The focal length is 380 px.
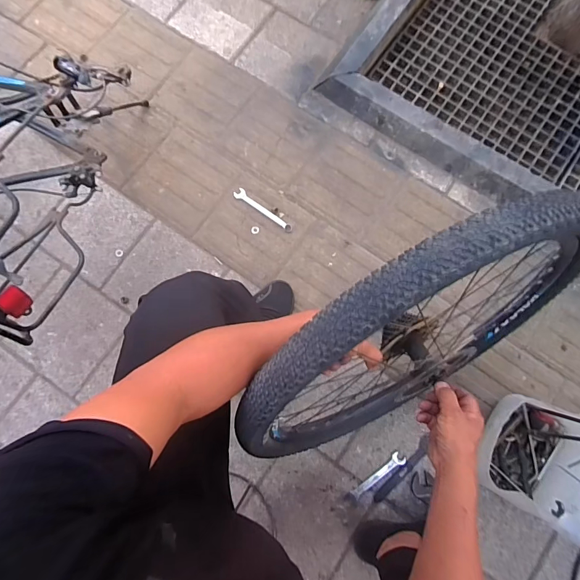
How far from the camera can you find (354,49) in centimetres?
109.9

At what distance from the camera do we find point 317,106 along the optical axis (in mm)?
1106

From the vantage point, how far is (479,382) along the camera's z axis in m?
0.961

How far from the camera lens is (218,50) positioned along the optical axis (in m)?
1.148

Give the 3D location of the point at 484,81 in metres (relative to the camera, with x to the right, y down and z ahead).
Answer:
(0.594, -0.637, 1.168)

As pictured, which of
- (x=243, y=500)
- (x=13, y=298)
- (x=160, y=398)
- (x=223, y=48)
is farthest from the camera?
(x=223, y=48)

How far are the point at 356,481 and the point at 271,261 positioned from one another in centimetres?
58.4

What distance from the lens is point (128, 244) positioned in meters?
1.030

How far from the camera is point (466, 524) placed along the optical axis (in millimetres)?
492

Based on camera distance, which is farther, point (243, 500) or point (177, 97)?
point (177, 97)

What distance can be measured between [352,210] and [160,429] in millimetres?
824

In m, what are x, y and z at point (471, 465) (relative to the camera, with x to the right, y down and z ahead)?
(0.253, 0.244, 0.532)

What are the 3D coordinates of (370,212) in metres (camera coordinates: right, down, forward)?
(0.219, -0.211, 1.044)

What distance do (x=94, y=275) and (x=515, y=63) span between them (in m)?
1.384

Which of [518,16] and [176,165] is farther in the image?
[518,16]

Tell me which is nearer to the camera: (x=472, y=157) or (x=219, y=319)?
(x=219, y=319)

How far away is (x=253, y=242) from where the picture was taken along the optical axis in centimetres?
102.8

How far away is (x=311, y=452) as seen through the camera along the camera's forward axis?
3.056 ft

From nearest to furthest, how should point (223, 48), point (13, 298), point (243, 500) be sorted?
1. point (13, 298)
2. point (243, 500)
3. point (223, 48)

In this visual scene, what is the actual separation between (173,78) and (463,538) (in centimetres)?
127.7

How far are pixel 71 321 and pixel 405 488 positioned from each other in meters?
0.926

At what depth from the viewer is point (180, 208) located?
1.045m

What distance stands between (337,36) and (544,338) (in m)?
1.033
